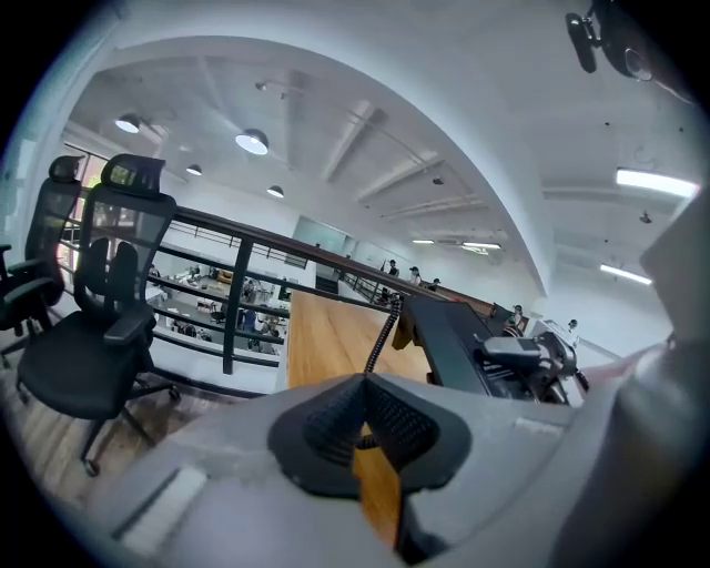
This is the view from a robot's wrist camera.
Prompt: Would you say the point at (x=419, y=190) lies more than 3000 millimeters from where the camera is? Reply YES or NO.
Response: YES

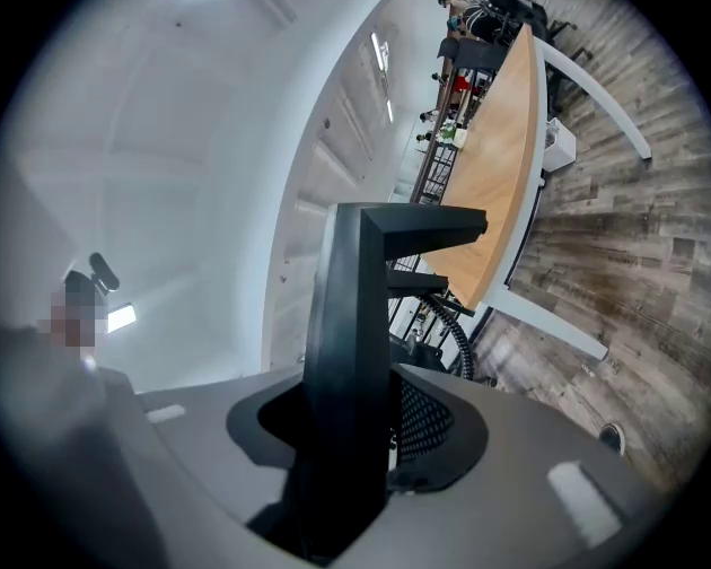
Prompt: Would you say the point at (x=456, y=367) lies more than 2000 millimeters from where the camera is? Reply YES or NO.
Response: NO

